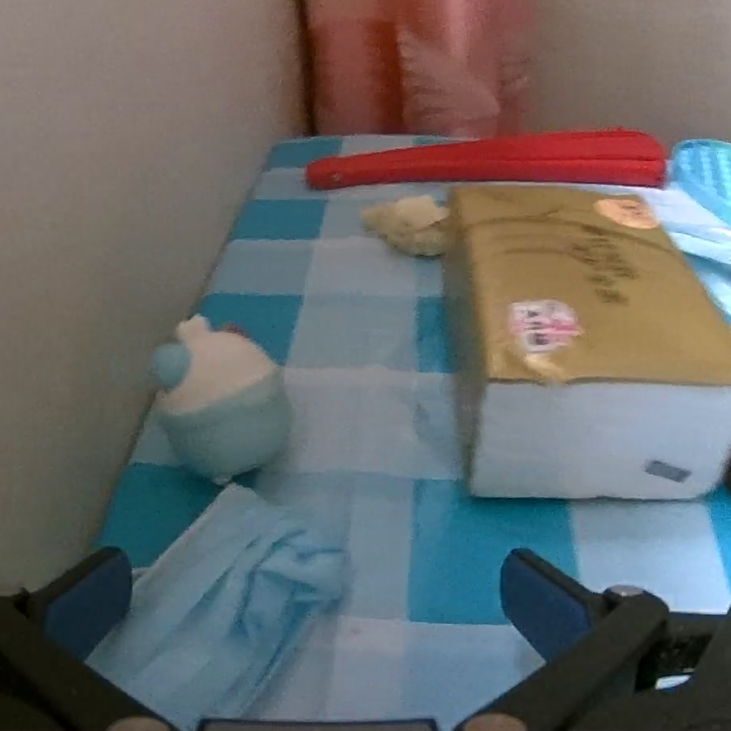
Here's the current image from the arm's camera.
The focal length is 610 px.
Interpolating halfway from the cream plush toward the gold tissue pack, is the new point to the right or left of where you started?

right

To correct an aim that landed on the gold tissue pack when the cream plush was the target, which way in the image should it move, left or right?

left

